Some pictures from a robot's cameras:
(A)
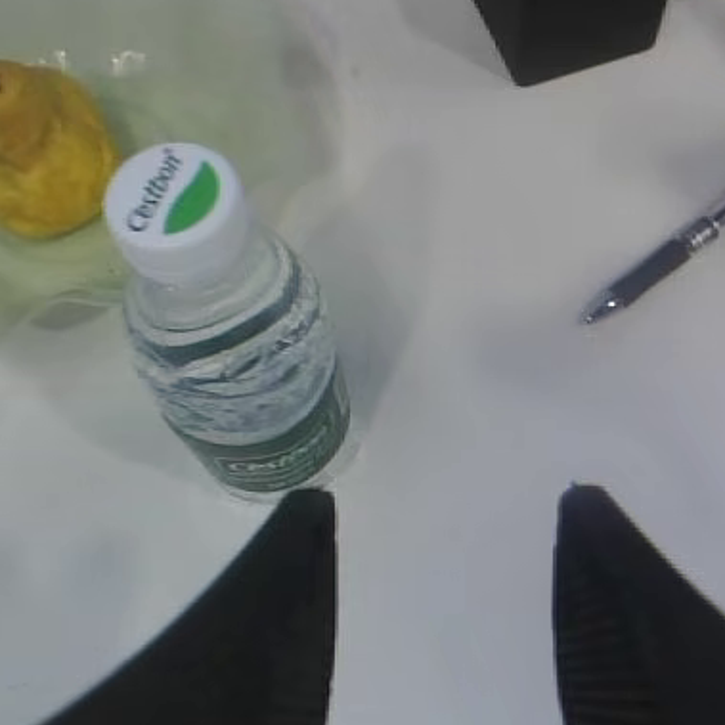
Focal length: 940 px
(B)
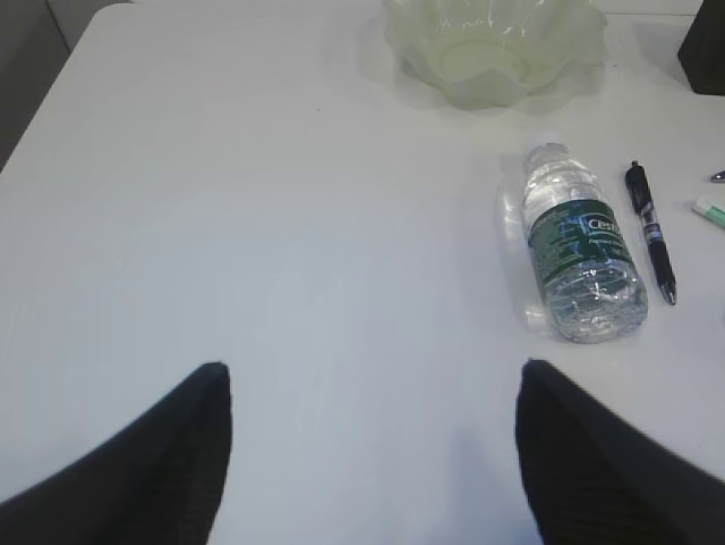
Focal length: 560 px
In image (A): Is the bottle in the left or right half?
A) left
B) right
A) left
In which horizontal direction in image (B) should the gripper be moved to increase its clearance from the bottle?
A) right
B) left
B) left
